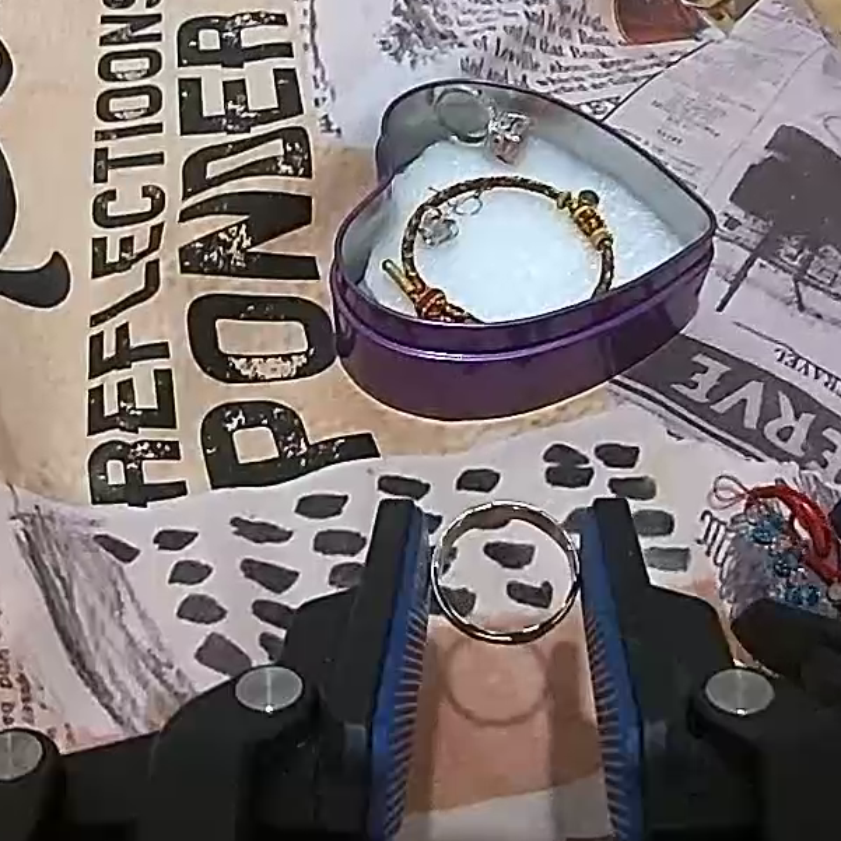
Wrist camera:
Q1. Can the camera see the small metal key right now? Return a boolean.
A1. false

Q2. Depth estimate for the purple heart-shaped tin located at 368,335, please. Use centimeters. A rough figure will do. Number only. Not visible? Then just say "n/a".
A2. 20

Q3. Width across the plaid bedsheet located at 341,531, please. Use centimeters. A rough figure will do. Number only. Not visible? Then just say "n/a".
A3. n/a

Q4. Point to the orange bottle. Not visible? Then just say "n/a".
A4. n/a

